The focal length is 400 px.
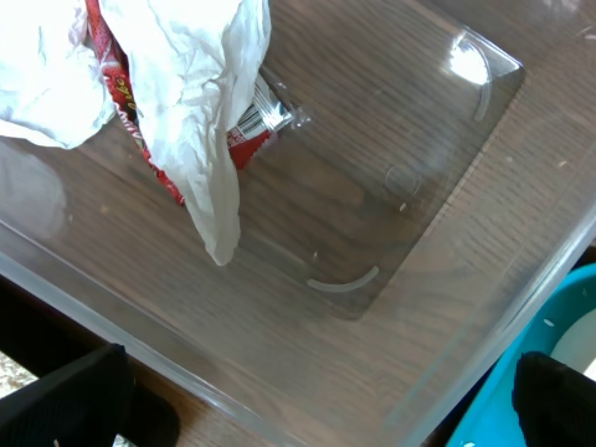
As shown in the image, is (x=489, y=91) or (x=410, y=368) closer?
(x=489, y=91)

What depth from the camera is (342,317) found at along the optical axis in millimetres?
223

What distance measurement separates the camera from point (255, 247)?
0.730 ft

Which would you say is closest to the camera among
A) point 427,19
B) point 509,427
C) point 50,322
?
point 427,19

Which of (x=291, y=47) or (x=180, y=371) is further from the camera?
(x=180, y=371)

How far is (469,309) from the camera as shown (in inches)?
8.40

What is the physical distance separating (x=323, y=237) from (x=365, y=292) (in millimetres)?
38

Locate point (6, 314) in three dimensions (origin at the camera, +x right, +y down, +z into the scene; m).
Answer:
(-0.154, 0.049, 0.223)

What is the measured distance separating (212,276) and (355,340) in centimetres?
8.7

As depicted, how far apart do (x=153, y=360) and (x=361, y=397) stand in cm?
12.3

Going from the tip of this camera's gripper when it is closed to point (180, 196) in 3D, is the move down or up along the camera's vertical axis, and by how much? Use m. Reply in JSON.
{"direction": "up", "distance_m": 0.046}

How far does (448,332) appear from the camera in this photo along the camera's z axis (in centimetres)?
21.6

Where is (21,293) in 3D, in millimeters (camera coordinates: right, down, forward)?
(-158, 40, 241)

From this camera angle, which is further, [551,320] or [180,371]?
[180,371]

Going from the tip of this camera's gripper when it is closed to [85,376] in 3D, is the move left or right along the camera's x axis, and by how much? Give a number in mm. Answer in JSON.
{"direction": "left", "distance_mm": 47}

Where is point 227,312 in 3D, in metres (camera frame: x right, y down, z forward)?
(-0.039, 0.050, 0.231)

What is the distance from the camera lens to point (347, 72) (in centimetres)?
20.3

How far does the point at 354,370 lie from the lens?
0.226 metres

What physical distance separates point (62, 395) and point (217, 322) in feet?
0.527

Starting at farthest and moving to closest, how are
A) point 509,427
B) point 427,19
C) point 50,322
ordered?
point 50,322 → point 509,427 → point 427,19

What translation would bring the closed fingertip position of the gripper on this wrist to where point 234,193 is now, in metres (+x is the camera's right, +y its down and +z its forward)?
(-0.033, -0.047, 0.084)

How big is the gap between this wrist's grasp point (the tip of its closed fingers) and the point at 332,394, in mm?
150

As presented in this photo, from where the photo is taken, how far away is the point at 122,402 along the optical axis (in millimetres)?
95

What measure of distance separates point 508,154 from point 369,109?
0.245 ft

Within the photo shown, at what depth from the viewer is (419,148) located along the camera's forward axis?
0.668 ft

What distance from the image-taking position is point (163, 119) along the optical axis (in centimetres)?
17.0

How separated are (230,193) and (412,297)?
0.113 meters
